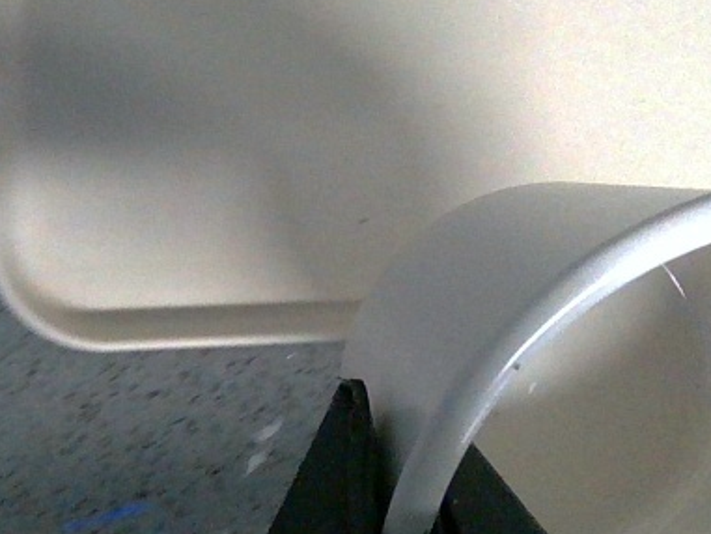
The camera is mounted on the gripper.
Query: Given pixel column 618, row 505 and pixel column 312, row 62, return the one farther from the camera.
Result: Pixel column 312, row 62.
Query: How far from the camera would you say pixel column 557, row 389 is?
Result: Around 164 mm.
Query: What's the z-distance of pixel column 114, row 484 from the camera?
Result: Around 204 mm.
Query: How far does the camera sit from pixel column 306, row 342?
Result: Around 213 mm.
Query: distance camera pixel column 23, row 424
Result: Around 199 mm.
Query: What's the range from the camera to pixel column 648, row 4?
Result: Around 236 mm.
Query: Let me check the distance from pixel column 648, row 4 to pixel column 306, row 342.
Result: Around 150 mm.
